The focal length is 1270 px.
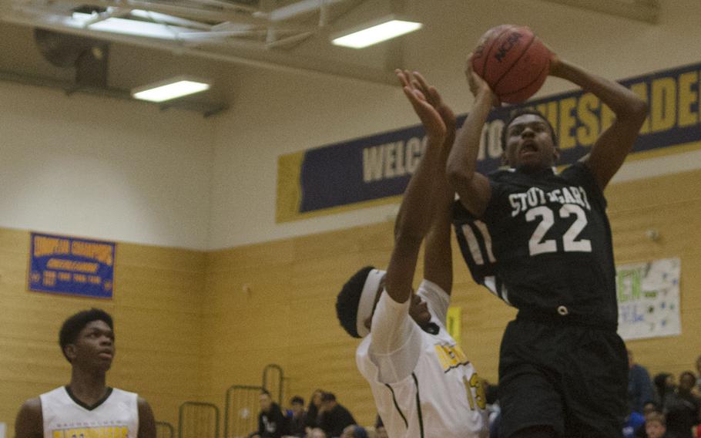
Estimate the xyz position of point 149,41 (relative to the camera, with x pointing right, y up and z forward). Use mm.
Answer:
(-2563, 2259, 16156)

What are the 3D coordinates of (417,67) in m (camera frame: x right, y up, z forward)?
(0.92, 2.07, 17.34)

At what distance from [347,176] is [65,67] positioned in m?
4.61

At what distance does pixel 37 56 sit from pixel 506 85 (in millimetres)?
15679

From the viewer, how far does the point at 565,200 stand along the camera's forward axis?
173 inches

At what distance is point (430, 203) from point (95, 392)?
94.8 inches

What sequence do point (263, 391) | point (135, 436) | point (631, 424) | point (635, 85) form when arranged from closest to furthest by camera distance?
point (135, 436) → point (631, 424) → point (635, 85) → point (263, 391)

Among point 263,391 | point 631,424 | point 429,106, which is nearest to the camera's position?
point 429,106

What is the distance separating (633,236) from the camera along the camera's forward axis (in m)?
14.3

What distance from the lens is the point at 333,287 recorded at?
1828 cm

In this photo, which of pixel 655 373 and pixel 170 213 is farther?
pixel 170 213

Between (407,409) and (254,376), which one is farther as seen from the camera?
(254,376)

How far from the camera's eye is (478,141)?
14.3 feet

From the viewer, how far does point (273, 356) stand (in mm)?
19016

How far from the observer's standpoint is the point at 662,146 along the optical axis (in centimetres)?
1405

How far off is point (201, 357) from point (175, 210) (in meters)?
2.40

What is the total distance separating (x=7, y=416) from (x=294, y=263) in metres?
4.70

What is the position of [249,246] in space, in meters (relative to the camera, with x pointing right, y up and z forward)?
(-1.58, -0.43, 19.97)

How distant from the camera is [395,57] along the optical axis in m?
17.8

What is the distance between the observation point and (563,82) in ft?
50.2

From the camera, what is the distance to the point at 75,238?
19219 millimetres

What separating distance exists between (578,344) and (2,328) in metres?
15.3
